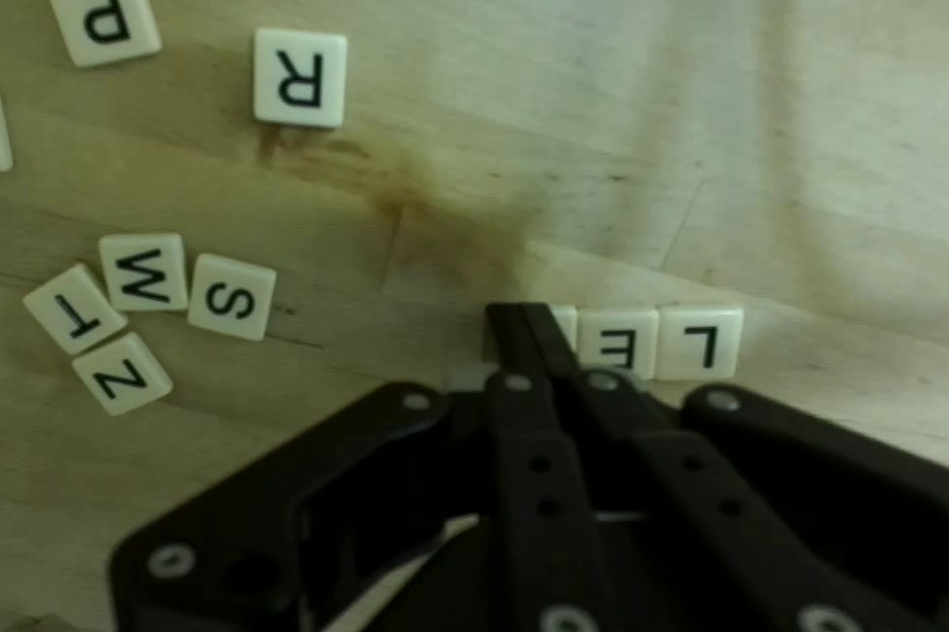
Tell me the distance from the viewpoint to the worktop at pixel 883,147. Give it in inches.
About 6.0 in
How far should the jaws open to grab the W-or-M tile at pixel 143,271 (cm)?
About 2.0 cm
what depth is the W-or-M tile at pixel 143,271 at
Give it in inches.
About 6.7 in
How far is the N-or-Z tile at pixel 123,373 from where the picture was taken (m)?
About 0.185 m
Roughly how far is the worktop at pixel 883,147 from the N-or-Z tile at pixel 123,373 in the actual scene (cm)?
About 18.1 cm
